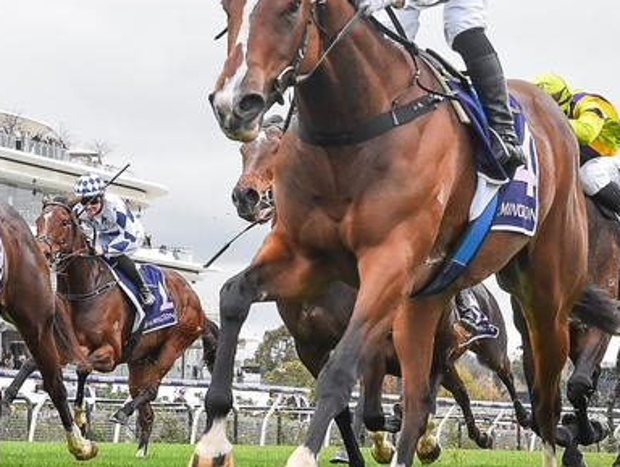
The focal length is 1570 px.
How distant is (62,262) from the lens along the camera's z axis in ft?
53.5

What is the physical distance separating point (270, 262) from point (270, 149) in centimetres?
447

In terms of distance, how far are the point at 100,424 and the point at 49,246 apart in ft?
28.0

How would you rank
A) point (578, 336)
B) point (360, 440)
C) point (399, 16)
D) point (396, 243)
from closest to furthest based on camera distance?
point (396, 243), point (399, 16), point (578, 336), point (360, 440)

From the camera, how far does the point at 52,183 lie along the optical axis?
64.2m

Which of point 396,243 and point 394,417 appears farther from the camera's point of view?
point 394,417

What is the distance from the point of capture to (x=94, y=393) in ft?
84.8

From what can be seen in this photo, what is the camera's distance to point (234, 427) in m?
23.2

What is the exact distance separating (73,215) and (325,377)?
10666 mm

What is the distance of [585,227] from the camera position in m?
8.83

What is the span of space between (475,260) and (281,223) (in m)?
1.24

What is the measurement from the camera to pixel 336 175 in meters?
6.47

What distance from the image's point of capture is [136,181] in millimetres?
70328

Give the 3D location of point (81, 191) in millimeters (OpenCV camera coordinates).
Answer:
(-2416, -442, 16551)

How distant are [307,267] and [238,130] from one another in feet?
3.35

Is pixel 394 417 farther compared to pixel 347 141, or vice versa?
pixel 394 417

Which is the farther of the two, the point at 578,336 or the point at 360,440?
the point at 360,440

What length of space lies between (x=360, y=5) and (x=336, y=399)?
1.75m

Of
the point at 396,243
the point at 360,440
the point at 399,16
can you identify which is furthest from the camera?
the point at 360,440

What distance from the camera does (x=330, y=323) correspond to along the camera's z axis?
11.2m

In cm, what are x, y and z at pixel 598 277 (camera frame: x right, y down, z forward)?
(205, 31, 1133)

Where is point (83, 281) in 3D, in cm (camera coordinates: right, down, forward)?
(-238, 51, 1642)

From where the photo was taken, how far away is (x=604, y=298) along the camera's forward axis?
32.6 feet
